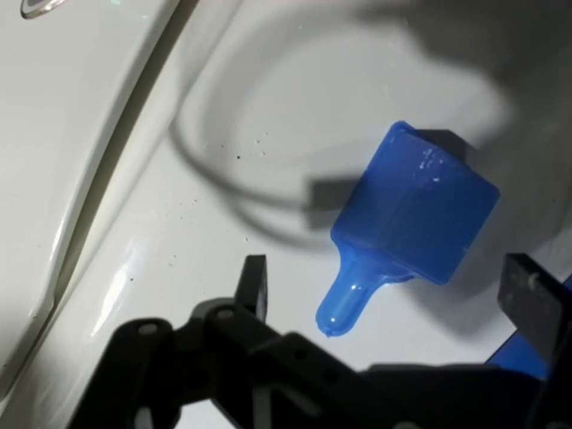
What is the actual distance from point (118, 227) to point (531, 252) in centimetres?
24.9

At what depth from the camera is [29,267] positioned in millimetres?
236

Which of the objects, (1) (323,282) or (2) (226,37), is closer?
(2) (226,37)

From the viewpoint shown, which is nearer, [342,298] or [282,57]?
[282,57]

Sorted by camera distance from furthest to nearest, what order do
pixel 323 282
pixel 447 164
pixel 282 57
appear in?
1. pixel 323 282
2. pixel 282 57
3. pixel 447 164

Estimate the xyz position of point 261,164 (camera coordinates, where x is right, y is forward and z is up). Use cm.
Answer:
(-1.3, 23.0, 2.6)

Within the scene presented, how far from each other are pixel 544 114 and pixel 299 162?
15.6cm

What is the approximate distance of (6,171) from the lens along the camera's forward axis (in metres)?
0.242

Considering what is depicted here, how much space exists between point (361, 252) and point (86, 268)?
0.468ft

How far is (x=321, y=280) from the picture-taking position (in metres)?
0.249

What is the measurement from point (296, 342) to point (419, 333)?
197mm

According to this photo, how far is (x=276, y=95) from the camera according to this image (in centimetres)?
22.5

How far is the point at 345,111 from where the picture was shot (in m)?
0.234

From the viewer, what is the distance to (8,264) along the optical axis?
239mm

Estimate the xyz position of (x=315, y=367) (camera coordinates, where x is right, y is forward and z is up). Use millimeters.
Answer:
(6, 88, -31)

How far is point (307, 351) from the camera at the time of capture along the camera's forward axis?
9.2cm

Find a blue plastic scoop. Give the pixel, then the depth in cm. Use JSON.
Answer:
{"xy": [415, 206], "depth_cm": 20.2}

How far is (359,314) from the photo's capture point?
0.845 feet
